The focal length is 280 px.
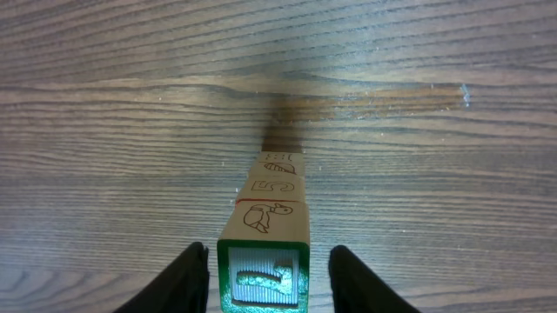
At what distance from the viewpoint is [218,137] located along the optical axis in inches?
8.12

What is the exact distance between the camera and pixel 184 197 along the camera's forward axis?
221 mm

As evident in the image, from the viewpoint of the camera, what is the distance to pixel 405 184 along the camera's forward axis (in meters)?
0.202

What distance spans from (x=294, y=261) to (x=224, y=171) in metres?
0.132

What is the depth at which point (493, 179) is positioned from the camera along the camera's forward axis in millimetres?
195

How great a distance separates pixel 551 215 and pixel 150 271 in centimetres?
31.0

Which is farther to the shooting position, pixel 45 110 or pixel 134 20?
pixel 45 110

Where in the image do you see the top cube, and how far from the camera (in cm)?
(264,277), 9.2 cm

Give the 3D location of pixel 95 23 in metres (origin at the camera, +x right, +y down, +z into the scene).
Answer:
(-0.126, -0.092, 0.195)

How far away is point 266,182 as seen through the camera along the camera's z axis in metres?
0.137

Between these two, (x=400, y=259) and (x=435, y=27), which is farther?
(x=400, y=259)

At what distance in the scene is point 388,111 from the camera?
0.190m

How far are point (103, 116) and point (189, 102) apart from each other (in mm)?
69

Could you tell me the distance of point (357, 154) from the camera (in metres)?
0.199

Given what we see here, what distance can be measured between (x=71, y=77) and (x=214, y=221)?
15.0cm

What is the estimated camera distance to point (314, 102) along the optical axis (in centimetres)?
19.4

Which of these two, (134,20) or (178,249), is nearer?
(134,20)

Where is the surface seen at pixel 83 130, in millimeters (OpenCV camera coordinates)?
(-148, -19, 215)
